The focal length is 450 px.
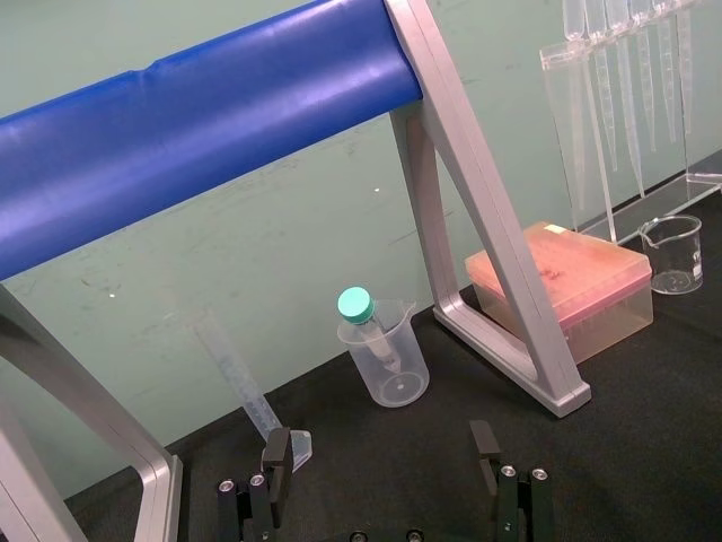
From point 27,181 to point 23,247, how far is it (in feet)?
0.105

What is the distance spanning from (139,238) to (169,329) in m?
0.139

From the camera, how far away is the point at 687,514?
20.6cm

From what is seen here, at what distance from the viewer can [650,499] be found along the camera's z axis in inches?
8.57

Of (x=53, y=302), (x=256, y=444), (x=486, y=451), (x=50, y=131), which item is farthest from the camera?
(x=53, y=302)

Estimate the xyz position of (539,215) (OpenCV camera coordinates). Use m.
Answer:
(0.303, -0.097, 0.773)

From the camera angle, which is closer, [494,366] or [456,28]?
[494,366]

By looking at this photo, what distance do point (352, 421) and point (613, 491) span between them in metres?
0.184

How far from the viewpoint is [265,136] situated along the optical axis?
22.6 centimetres

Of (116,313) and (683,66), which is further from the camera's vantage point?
(116,313)

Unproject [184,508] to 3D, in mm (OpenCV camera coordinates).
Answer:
(-141, 185, 346)

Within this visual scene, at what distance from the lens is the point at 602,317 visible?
29.8 cm

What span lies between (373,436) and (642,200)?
28.2 cm

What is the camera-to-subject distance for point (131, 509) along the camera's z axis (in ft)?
1.193

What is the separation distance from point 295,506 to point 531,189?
637mm

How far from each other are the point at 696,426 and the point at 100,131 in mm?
343

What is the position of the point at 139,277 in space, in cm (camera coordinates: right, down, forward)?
(-30.8, 0.8, 60.9)

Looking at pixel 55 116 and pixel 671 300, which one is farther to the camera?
pixel 671 300

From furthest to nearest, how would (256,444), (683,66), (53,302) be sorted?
(53,302)
(256,444)
(683,66)

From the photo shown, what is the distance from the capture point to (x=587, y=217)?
332 millimetres

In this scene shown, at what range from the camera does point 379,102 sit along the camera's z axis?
0.783ft

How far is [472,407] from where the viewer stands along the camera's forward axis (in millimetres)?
318

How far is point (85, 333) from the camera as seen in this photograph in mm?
616
